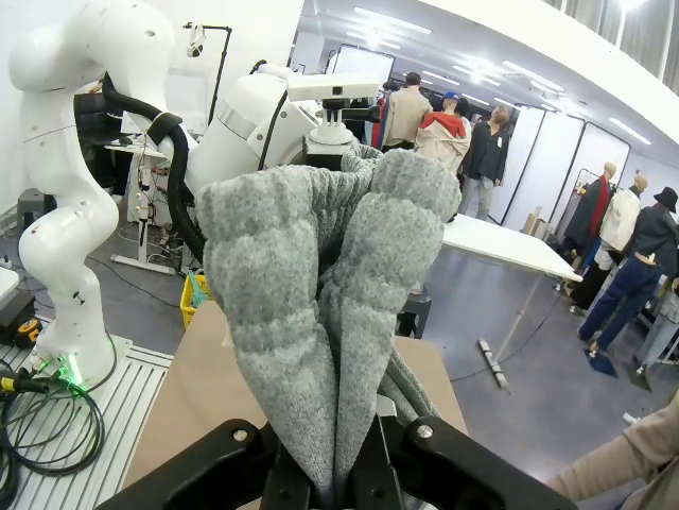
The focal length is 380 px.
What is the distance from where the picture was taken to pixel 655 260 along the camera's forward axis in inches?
97.57

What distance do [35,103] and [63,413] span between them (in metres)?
0.60

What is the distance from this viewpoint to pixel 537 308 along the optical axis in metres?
3.36

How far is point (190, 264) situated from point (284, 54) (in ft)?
7.88

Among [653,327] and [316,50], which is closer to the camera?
[653,327]

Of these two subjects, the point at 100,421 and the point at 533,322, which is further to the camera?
the point at 533,322

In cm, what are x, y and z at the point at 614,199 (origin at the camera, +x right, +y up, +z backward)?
(269.6, 69.5, -306.2)

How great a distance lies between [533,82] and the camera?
185.19 inches

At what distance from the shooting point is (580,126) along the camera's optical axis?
4.18 m

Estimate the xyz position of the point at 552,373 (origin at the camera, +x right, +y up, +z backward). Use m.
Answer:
(1.547, -0.748, -2.449)

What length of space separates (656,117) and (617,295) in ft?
8.99

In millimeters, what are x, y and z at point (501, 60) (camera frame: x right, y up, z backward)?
(2170, 2812, -4328)

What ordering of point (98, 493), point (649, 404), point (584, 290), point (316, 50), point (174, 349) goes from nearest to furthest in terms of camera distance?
point (98, 493)
point (174, 349)
point (649, 404)
point (584, 290)
point (316, 50)

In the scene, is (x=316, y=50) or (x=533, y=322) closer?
(x=533, y=322)

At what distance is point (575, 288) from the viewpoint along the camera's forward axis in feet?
11.97

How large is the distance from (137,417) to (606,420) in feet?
8.95

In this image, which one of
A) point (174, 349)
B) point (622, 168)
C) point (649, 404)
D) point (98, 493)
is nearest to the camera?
point (98, 493)

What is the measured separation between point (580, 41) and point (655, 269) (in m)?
2.62

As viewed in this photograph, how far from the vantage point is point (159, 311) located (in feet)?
6.87

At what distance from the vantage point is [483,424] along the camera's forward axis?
188.1 cm

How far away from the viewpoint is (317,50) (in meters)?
6.05

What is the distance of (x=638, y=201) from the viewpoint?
9.411 feet

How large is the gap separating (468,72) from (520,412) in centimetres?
549.0
